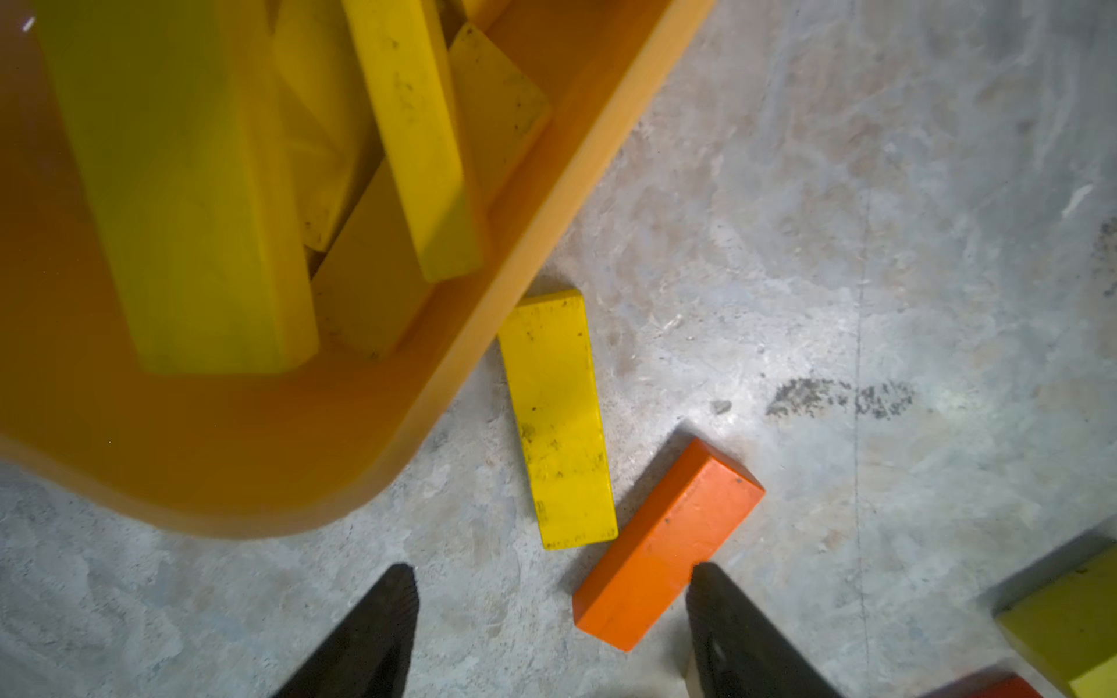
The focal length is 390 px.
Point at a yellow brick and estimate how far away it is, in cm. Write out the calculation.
Position in the image: (544, 333)
Edge pixels: (537, 297), (578, 545)
Span in the image = sqrt((578 - 537)**2 + (545 - 297)**2) = 251 px
Actual span ~ 9.0 cm
Depth = focal length * actual span / span in the image = 390 * 9.0 / 251 = 14.0 cm
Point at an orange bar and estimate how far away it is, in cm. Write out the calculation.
Position in the image: (700, 502)
Edge pixels: (593, 635), (733, 461)
Span in the image = sqrt((733 - 593)**2 + (635 - 461)**2) = 223 px
Actual span ~ 9.0 cm
Depth = focal length * actual span / span in the image = 390 * 9.0 / 223 = 15.7 cm
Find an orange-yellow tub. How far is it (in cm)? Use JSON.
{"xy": [262, 454], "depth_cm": 10.2}
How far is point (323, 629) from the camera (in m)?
0.177
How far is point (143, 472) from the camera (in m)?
0.089
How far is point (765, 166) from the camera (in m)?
0.129
